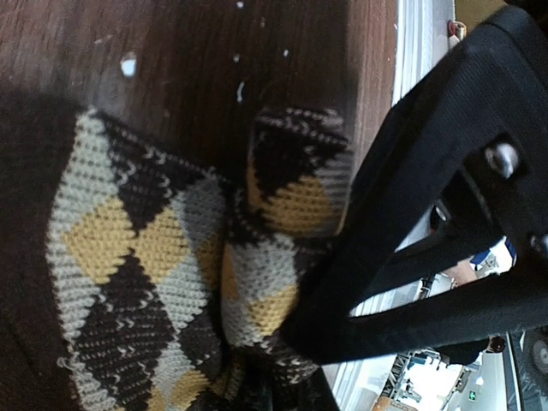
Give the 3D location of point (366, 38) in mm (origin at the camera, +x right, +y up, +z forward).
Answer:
(42, 88, 122)

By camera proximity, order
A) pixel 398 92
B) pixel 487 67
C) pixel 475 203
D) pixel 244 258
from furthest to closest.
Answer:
pixel 398 92 > pixel 475 203 > pixel 244 258 > pixel 487 67

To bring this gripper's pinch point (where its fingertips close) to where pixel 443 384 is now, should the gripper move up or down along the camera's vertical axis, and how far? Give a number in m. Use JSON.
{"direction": "down", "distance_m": 2.008}

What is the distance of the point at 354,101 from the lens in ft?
0.401

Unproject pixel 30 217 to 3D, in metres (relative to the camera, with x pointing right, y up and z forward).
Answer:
(-0.039, 0.000, 0.033)

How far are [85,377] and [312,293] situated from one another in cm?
5.3

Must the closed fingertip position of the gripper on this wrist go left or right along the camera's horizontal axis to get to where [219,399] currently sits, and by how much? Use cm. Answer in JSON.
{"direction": "left", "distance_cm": 2.0}

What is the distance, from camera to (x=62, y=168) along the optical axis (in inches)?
1.42

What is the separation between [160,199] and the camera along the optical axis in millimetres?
52

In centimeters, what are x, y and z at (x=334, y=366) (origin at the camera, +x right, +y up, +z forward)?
(4.1, -11.8, 19.9)

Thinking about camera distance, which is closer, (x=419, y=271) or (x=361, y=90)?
(x=419, y=271)

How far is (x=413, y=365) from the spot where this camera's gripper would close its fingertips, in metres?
3.658

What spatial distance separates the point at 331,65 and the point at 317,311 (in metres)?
0.089

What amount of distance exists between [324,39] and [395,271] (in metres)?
0.088

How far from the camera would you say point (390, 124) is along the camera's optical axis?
0.308ft

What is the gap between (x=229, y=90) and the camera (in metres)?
0.064

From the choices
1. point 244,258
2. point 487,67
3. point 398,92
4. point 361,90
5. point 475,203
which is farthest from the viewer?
point 398,92

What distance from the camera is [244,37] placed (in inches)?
2.48

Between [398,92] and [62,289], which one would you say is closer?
[62,289]

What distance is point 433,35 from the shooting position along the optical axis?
0.268 meters

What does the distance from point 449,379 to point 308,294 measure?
12.616 feet

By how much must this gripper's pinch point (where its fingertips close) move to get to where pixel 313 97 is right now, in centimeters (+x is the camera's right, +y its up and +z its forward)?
(1.0, 9.4, 0.1)

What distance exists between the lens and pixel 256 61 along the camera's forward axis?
0.225 ft

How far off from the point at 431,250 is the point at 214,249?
0.076 m

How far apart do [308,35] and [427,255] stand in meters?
0.087

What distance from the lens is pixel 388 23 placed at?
0.478 feet

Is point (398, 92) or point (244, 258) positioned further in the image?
point (398, 92)
